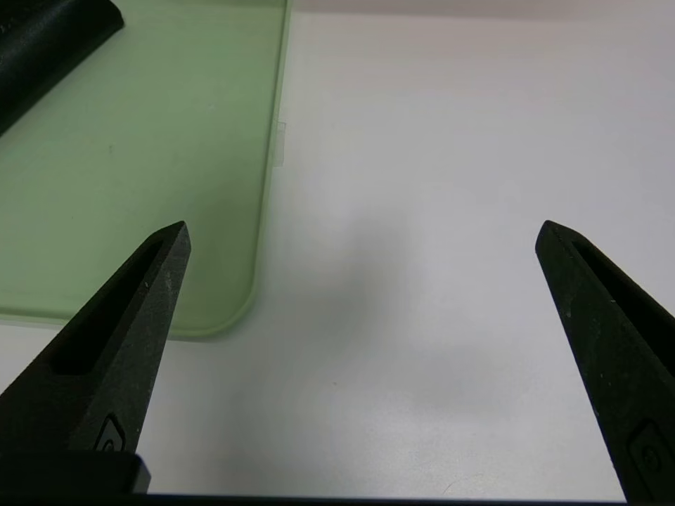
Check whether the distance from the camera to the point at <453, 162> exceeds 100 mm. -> yes
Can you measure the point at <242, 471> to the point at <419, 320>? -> approx. 129 mm
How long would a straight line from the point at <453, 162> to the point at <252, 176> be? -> approx. 126 mm
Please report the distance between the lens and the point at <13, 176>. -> approx. 287 mm
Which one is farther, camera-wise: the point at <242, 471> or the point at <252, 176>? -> the point at <252, 176>
